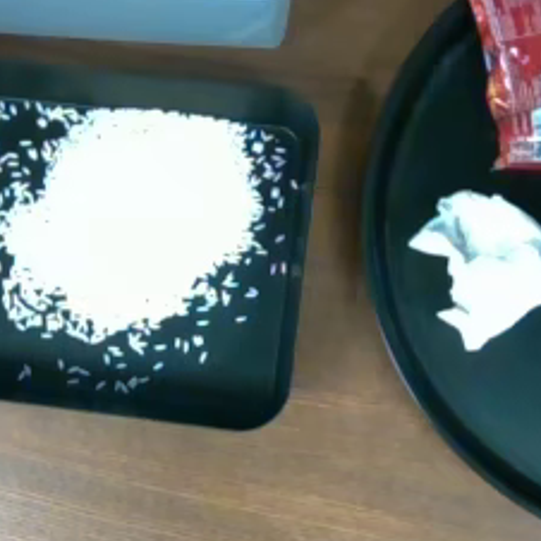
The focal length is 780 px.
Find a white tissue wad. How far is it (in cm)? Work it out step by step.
Pixel: (501, 252)
Endpoints: (441, 199), (523, 314)
Size in pixels = sqrt((523 - 441)**2 + (314 - 199)**2) = 141 px
Real size ~ 7.8 cm
Depth = focal length * real size / size in pixels = 780 * 7.8 / 141 = 43.1 cm
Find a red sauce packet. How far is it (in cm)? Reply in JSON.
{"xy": [532, 94], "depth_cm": 43.2}
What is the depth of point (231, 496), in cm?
43.4
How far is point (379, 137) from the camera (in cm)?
44.1
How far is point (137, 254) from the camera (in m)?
0.453
